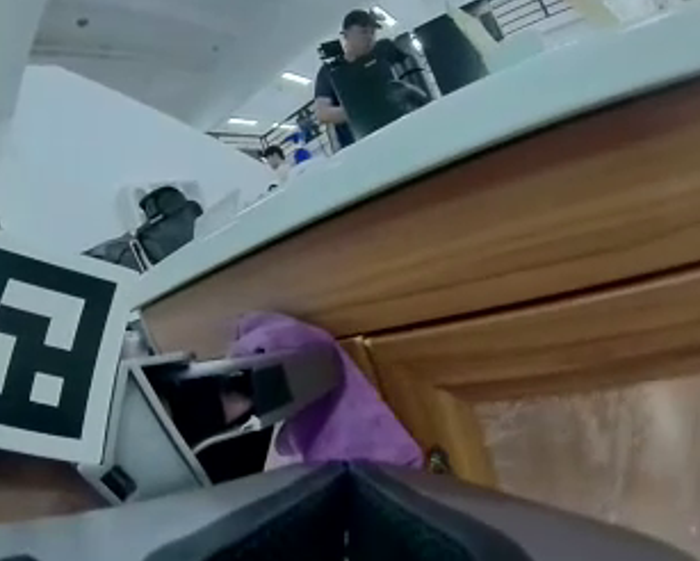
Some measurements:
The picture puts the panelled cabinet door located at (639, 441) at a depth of 0.144m.
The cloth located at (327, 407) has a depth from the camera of 0.189m.
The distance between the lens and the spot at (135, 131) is 3.641m.
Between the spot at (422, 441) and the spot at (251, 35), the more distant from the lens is the spot at (251, 35).
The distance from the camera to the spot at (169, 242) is 1.943m.
